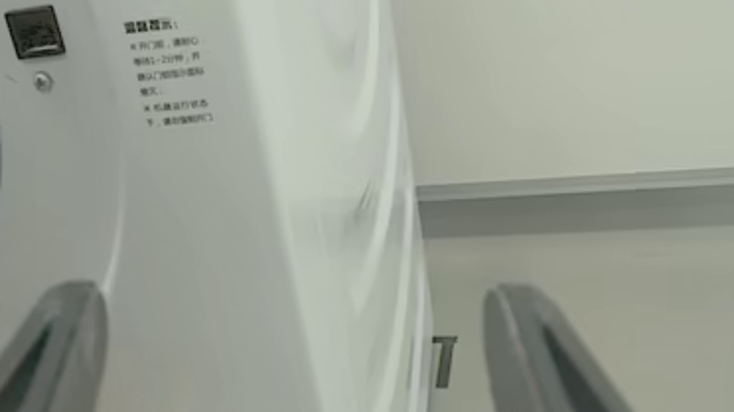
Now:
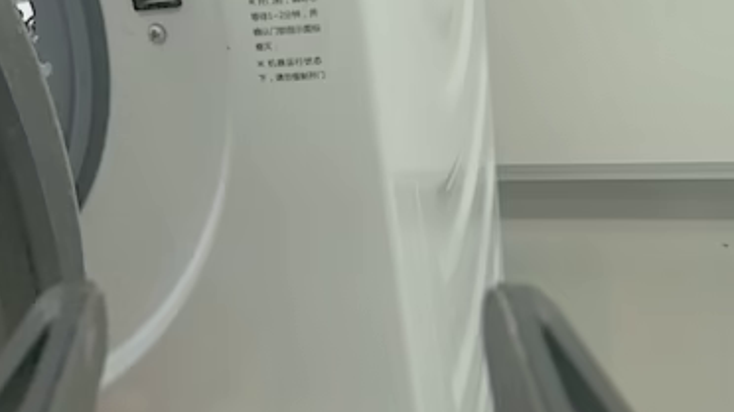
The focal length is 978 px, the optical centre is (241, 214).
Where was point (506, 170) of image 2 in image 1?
[424, 191]
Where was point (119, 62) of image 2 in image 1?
[6, 111]
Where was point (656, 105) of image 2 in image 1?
[570, 120]
